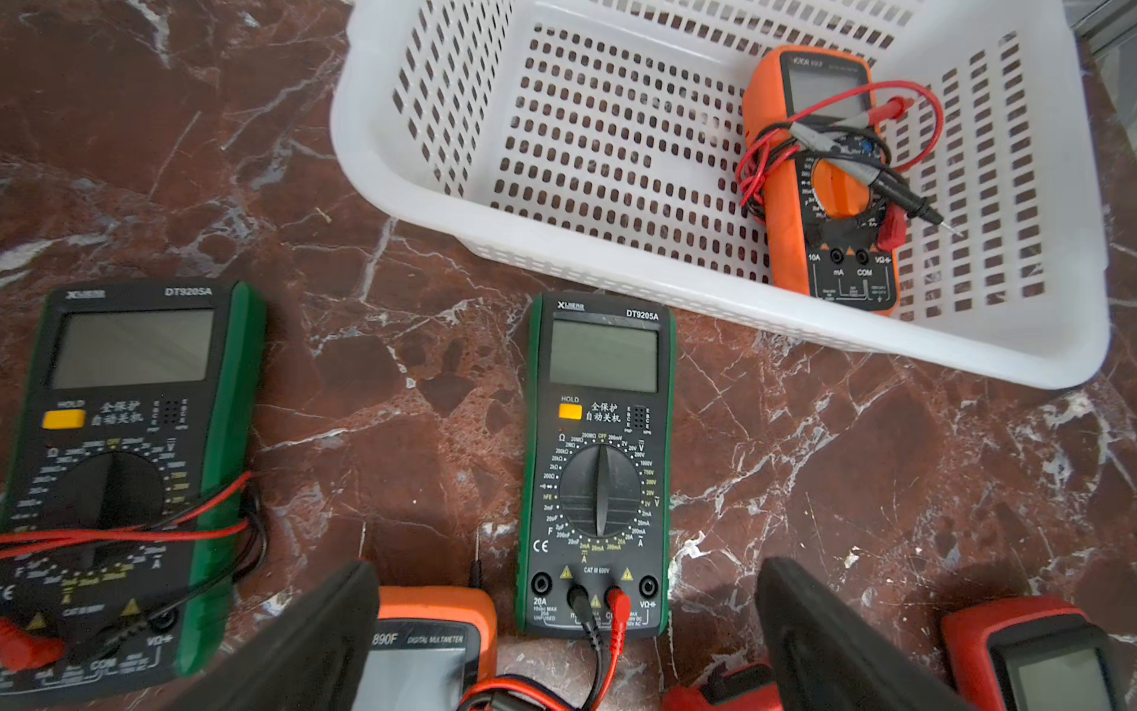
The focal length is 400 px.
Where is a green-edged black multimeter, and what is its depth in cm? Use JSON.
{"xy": [600, 463], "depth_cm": 21.0}
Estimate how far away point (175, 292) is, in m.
0.196
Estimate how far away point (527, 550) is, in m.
0.200
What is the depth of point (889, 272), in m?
0.253
